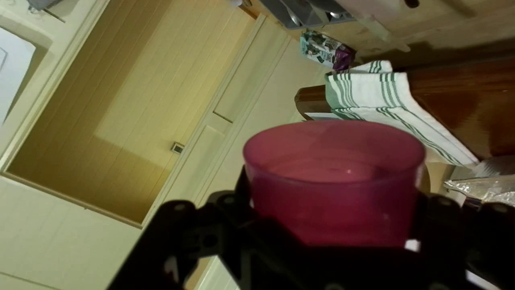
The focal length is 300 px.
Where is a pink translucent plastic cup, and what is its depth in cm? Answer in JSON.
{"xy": [322, 150], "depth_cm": 18.0}
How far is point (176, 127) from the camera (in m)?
2.72
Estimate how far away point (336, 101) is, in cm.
65.8
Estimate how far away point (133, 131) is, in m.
2.61
